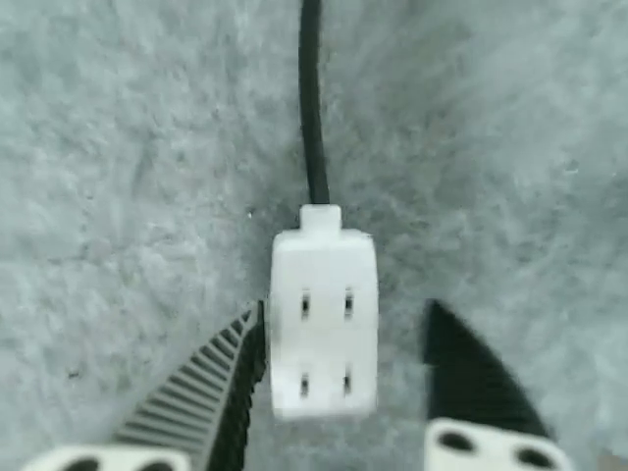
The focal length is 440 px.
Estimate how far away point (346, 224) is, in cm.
13.8
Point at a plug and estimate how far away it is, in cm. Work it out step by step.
Location: (324, 309)
Edge pixels: (322, 205), (322, 415)
Size in the image = 415 - 205 = 210 px
Physical size ≈ 5.8 cm
Distance from the camera = focal length × physical size / size in the image = 440 × 5.8 / 210 = 12.2 cm
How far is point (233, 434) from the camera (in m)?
0.089
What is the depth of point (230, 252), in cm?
13.5
